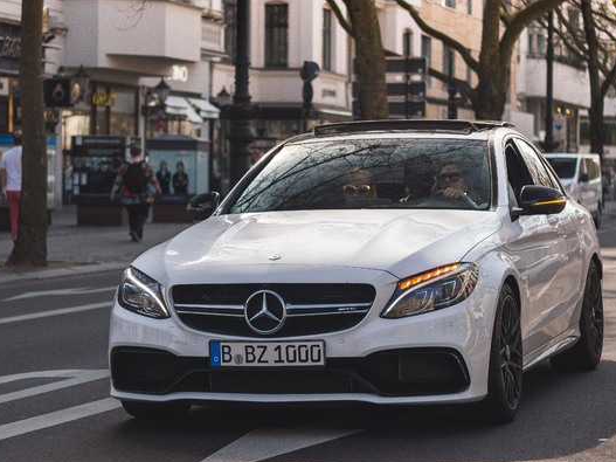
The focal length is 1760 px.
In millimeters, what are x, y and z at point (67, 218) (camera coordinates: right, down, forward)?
(-5608, -299, 40952)

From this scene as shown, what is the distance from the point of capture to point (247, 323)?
26.3 ft

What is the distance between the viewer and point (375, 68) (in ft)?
118

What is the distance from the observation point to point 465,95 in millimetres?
47298

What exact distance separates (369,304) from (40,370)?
12.8 feet

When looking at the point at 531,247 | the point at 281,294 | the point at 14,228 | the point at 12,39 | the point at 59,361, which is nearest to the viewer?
the point at 281,294

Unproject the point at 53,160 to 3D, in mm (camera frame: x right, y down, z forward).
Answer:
(-5355, -1474, 36954)

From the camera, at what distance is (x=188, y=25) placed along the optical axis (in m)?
47.3

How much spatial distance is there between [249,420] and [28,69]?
14.5 metres

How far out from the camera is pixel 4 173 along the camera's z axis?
29127mm

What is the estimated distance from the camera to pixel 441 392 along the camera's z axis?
815cm

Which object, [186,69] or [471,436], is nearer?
[471,436]

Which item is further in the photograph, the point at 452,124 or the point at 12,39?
the point at 12,39

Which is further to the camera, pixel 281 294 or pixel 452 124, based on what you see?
pixel 452 124

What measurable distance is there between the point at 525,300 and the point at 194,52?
1546 inches

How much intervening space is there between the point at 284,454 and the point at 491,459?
0.91 m

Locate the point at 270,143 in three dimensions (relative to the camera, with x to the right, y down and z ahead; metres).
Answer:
(-1.20, -2.80, 56.22)

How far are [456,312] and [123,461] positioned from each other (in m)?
1.67

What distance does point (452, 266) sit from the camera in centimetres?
824

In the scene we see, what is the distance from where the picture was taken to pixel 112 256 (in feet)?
85.2

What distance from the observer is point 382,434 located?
8.33m

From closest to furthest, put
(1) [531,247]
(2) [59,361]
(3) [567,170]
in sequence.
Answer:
(1) [531,247] < (2) [59,361] < (3) [567,170]

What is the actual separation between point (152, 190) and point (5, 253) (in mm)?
5421
